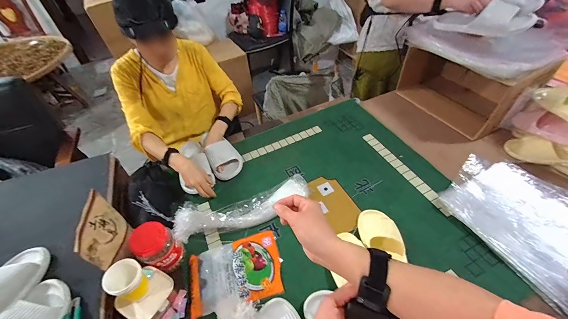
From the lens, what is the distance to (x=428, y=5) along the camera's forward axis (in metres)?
0.957

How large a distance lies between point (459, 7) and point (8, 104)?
1.815m

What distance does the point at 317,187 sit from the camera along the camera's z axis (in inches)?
33.91

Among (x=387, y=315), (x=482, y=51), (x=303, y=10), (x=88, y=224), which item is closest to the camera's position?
(x=387, y=315)

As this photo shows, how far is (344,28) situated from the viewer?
7.924ft

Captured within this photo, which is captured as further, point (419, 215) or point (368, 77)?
point (368, 77)

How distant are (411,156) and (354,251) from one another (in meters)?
0.686

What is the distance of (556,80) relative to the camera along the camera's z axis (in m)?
1.186

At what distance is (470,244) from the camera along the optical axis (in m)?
0.691

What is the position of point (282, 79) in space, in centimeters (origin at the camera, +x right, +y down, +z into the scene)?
(-1.0, -41.9, 135.0)

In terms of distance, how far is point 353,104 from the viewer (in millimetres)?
1153

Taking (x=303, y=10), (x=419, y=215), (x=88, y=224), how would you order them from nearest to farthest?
(x=88, y=224) < (x=419, y=215) < (x=303, y=10)

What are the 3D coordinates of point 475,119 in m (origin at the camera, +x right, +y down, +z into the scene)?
(0.749, -0.157, 1.008)

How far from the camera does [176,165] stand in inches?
32.77

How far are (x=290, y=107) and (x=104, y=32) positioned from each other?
1482 mm

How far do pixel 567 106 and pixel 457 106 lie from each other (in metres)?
0.323

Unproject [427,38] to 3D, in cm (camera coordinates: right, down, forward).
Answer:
(54.8, -46.1, 98.3)

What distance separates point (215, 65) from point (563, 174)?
1259 millimetres

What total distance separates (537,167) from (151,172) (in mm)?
1285

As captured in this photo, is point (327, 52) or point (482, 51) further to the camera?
point (327, 52)

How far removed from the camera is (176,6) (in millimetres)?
1855

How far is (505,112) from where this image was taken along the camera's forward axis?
3.068 ft

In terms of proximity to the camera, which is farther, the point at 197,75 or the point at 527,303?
the point at 197,75
